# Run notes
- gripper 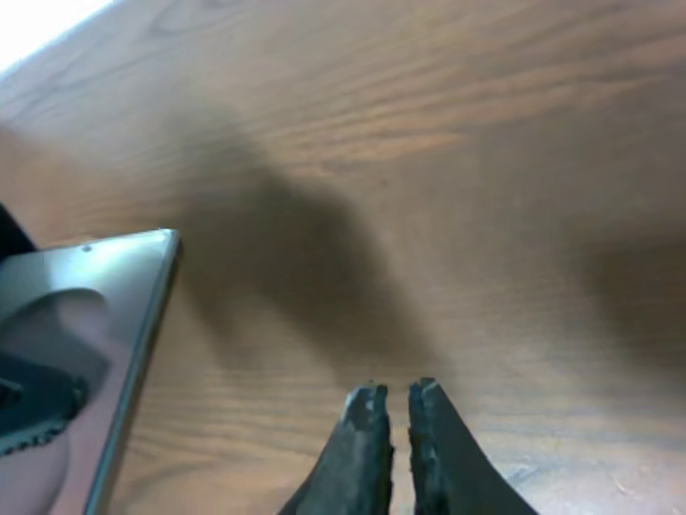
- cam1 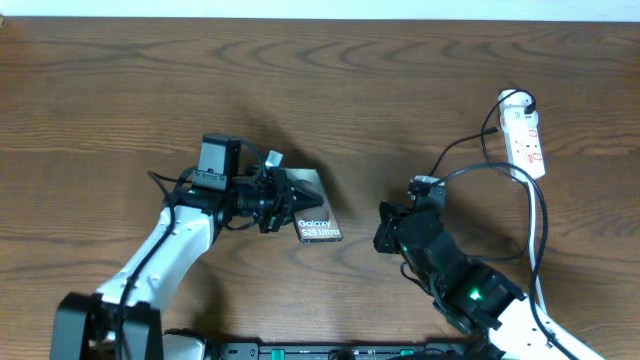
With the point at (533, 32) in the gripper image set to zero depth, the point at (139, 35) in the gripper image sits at 0.268 meters.
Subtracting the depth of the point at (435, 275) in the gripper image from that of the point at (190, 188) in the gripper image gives 0.143 meters.
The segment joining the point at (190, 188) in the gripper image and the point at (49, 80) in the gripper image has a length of 0.384 meters.
